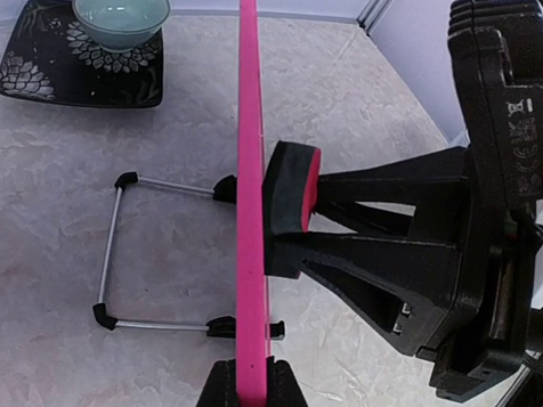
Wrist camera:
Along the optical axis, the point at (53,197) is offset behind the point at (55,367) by 7.0 cm.
